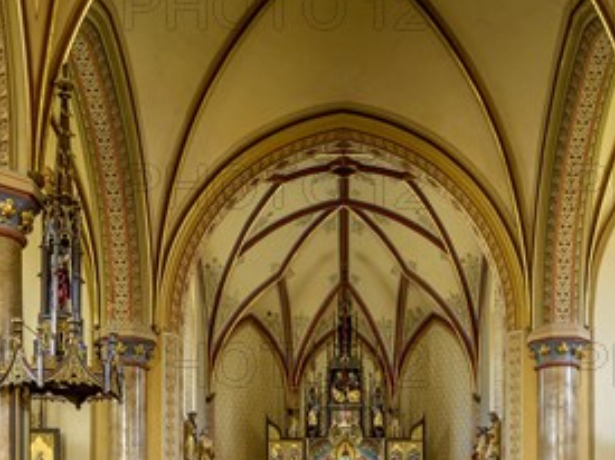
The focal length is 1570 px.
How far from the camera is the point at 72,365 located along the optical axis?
51.7ft

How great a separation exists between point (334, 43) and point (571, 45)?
4.30 meters

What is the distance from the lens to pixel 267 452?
40411 mm

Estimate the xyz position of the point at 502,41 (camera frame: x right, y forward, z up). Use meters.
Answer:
(2.99, 24.02, 2.90)

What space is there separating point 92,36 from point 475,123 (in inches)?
257

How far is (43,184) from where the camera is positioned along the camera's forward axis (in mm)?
16776

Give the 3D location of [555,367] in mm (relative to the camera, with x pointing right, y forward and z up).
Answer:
(4110, 25814, -2277)

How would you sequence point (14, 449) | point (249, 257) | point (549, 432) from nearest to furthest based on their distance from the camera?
point (14, 449) → point (549, 432) → point (249, 257)

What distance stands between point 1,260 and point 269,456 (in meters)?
24.4

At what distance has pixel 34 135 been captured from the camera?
16.4m

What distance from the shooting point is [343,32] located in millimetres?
25592

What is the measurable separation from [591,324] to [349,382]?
43.8 feet

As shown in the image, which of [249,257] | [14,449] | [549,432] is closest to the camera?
[14,449]

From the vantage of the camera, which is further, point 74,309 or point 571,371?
point 571,371

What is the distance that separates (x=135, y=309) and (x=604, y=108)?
836 cm

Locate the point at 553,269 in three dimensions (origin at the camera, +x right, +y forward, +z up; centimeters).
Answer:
(407, 2580, -65)

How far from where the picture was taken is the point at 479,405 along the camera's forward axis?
121 ft

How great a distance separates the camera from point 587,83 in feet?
77.8

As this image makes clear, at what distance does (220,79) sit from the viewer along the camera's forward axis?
2541cm

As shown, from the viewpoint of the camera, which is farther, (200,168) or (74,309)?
(200,168)

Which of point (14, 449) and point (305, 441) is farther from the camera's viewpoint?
point (305, 441)

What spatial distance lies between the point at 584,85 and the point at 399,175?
841cm

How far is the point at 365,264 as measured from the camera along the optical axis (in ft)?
129
